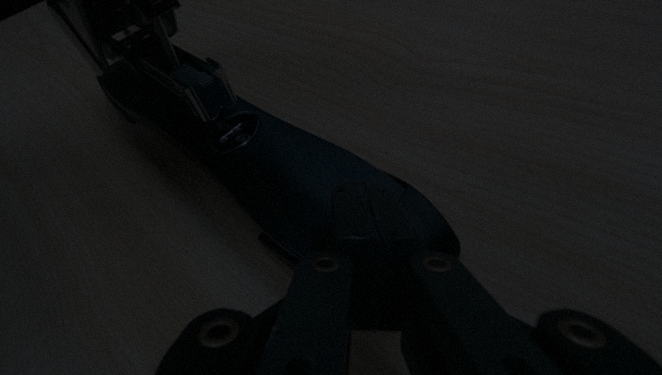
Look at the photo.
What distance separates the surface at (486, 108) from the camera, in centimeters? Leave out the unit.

16.1

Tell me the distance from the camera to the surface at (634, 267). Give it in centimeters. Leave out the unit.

10.7

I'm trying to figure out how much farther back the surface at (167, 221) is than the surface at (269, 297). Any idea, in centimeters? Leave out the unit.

3.2

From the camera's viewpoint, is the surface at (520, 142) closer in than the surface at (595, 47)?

Yes.

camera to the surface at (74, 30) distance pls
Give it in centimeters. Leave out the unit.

17.8

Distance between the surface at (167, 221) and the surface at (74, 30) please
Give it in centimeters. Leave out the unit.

11.9

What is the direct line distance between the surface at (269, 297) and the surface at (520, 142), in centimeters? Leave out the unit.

12.1

